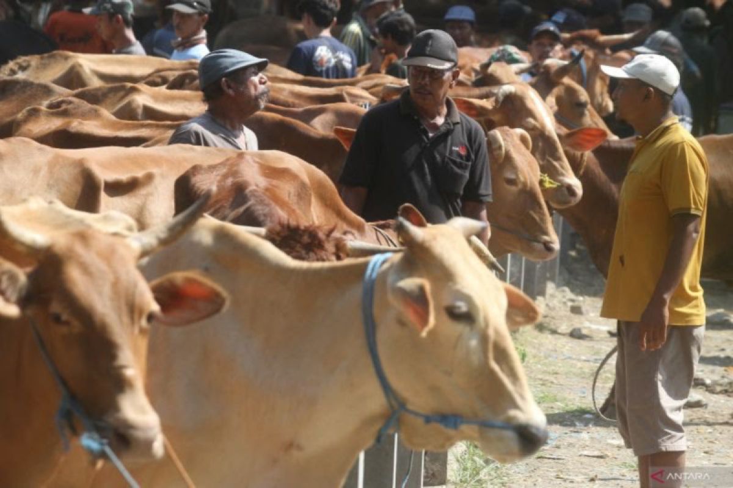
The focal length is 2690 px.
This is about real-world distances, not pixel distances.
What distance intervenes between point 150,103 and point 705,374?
4.77m

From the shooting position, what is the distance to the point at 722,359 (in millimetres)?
21320

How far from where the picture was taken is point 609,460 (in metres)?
15.4

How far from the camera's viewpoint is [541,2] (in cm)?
3939

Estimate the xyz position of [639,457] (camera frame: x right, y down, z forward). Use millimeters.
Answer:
(1247, 974, 12278)

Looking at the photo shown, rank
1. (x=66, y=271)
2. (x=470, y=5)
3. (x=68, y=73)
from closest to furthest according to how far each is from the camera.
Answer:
(x=66, y=271)
(x=68, y=73)
(x=470, y=5)

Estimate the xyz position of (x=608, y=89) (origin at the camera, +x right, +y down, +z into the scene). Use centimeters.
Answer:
(270, -173, 3006)

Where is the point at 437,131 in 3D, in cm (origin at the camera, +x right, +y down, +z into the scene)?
(35, -55, 1324)

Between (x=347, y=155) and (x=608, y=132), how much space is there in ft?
18.0

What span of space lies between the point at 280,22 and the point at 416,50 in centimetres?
1817

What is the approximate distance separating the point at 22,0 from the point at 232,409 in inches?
987

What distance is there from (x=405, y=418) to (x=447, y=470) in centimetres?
541

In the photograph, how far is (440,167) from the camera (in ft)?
43.2

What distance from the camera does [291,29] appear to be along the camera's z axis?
3114cm

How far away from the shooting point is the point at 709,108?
31.3 meters

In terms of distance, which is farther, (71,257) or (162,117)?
(162,117)

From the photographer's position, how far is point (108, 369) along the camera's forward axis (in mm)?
7313

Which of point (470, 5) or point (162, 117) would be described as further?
point (470, 5)

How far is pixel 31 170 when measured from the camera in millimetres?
12570

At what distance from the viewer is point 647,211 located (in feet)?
39.6

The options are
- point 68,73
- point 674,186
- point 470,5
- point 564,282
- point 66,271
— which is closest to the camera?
point 66,271

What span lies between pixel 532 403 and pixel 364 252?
1.46 m
